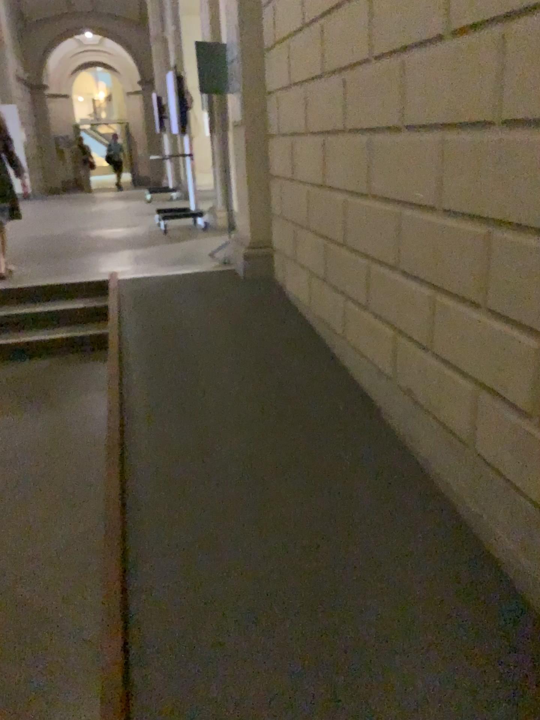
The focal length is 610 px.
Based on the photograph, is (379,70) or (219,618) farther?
(379,70)

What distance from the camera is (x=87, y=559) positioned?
7.37 ft

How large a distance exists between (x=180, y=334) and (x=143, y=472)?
148 cm

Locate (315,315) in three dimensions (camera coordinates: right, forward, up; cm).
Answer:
(30, 391, 24)

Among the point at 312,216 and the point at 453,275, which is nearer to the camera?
the point at 453,275

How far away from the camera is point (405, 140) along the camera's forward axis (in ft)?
7.86

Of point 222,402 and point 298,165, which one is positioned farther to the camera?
point 298,165

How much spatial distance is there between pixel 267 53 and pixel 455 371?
3170 millimetres

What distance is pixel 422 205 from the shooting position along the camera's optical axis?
7.65 ft

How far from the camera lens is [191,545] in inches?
84.7

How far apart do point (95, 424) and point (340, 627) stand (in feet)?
6.45

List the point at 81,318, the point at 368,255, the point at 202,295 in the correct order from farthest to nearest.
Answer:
1. the point at 81,318
2. the point at 202,295
3. the point at 368,255

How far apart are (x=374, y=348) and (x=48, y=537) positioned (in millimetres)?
1687

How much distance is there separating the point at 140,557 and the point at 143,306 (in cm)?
257

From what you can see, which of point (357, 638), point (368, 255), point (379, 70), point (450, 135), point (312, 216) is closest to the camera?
point (357, 638)

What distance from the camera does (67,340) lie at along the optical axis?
467cm

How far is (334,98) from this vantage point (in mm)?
3096

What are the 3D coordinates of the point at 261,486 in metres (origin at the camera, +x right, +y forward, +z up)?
(-0.03, 2.45, -0.54)

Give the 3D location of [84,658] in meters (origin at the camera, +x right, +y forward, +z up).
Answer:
(-0.55, 1.82, -0.92)

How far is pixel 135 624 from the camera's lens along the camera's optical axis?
1.84 metres

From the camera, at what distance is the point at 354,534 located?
7.14ft

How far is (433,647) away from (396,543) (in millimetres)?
425

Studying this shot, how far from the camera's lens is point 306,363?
349cm
